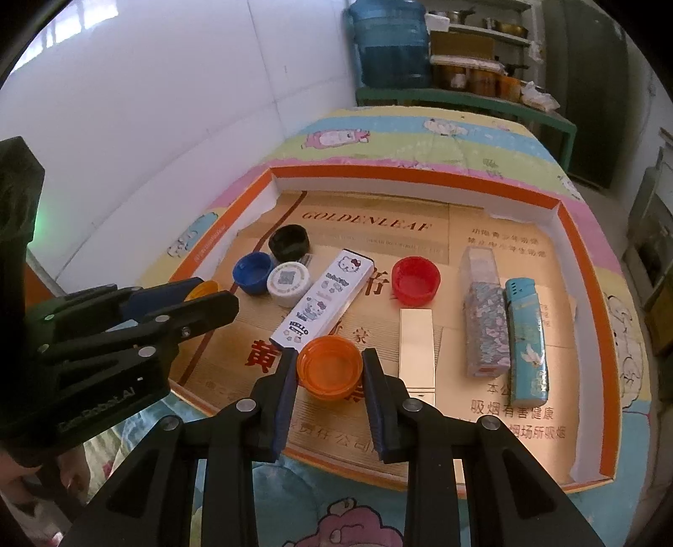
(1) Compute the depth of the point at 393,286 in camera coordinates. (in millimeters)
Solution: Roughly 154 mm from the viewpoint.
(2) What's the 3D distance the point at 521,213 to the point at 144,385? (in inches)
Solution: That's roughly 11.1 in.
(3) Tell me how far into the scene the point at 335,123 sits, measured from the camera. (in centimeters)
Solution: That's 45.9 cm.
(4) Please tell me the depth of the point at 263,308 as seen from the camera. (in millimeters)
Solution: About 173 mm from the camera.
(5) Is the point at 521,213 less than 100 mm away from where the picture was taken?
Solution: no
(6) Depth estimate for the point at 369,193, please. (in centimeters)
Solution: I'd say 24.1 cm.
